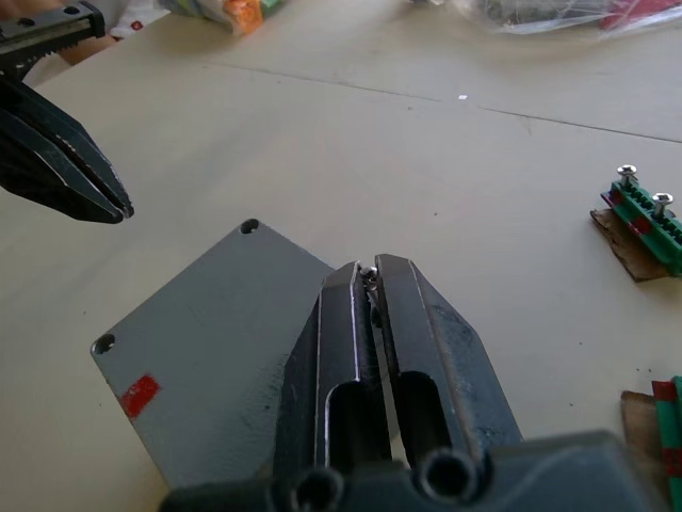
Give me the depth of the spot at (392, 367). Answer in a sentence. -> From where the picture was taken, the spot at (392, 367) is about 65 millimeters away.
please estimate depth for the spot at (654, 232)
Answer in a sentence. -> Along the camera's viewing axis, the spot at (654, 232) is 160 millimeters out.
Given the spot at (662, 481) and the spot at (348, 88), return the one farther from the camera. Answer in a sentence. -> As for the spot at (662, 481) and the spot at (348, 88), the farther away is the spot at (348, 88).
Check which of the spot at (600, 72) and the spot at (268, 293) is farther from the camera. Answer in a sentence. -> Of the spot at (600, 72) and the spot at (268, 293), the one sitting further away is the spot at (600, 72).
